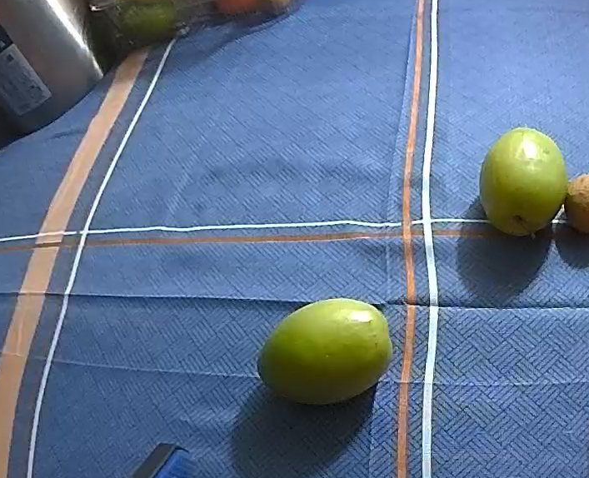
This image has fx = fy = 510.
The point at x=371, y=335 appears at a camera distance of 0.179m.
The real-world distance between the point at x=427, y=215 and the point at x=381, y=161 is approximately 0.042m.
The real-world distance between the point at x=341, y=347 and the point at x=371, y=335 is approximately 0.012m.
Of the point at x=341, y=347 and the point at x=351, y=162, the one farther from the camera is the point at x=351, y=162.
